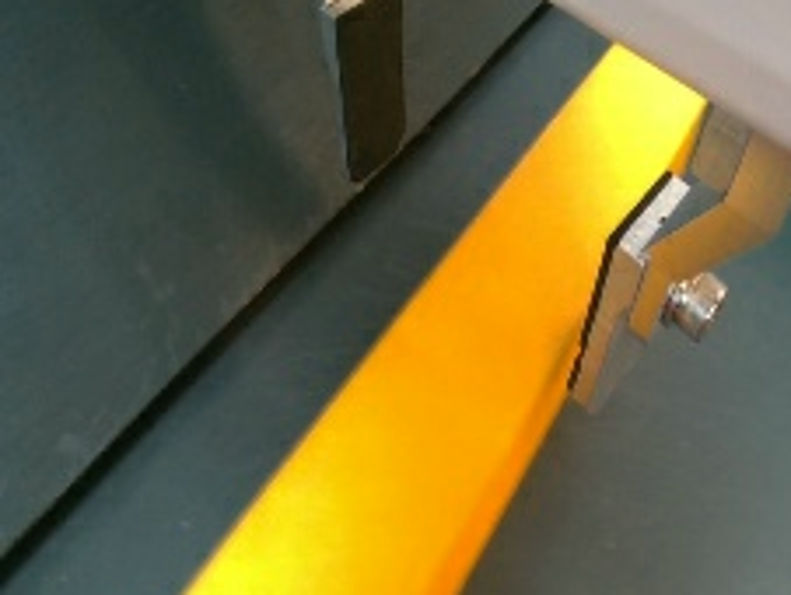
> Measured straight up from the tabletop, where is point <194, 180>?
~3.3 centimeters
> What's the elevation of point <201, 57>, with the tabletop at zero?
~4.9 centimeters
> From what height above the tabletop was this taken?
~14.3 centimeters
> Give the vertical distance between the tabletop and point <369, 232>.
~0.0 centimeters
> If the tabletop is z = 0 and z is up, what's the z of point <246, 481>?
~0.0 centimeters
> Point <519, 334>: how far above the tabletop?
~3.6 centimeters
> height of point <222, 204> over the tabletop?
~2.6 centimeters
